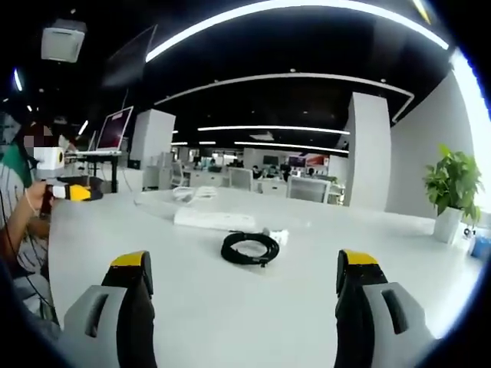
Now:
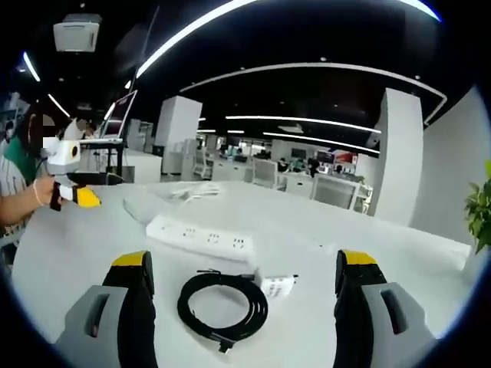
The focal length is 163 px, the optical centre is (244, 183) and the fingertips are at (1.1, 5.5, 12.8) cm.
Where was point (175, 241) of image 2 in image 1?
[198, 223]
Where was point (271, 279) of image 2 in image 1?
[274, 231]
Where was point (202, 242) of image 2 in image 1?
[220, 221]
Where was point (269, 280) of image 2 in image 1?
[273, 231]
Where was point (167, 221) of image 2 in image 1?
[189, 212]
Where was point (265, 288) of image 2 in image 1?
[272, 236]
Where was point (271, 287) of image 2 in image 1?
[275, 236]
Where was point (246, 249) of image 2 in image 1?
[251, 224]
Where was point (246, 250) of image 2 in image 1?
[251, 224]
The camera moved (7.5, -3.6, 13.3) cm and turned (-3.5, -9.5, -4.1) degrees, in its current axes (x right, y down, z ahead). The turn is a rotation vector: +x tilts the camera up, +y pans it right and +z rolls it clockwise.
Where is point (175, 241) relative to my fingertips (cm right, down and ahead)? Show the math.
Same point in image 1: (198, 223)
Lens distortion: too large to triangulate
Estimated depth ≈ 26.7 cm
Right of the camera ≈ -12.7 cm
Down from the camera ≈ 10.6 cm
Offset = (right, down, depth) − fingertips = (-12.7, 10.6, 26.7) − (1.1, 5.5, 12.8) = (-13.8, 5.1, 13.9) cm
Would closing now pinch that exact spot? no
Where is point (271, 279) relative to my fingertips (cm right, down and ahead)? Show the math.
Same point in image 1: (274, 231)
Lens distortion: too large to triangulate
Estimated depth ≈ 17.8 cm
Right of the camera ≈ 3.4 cm
Down from the camera ≈ 12.1 cm
Offset = (right, down, depth) − fingertips = (3.4, 12.1, 17.8) − (1.1, 5.5, 12.8) = (2.3, 6.6, 5.0) cm
Would closing now pinch that exact spot? no
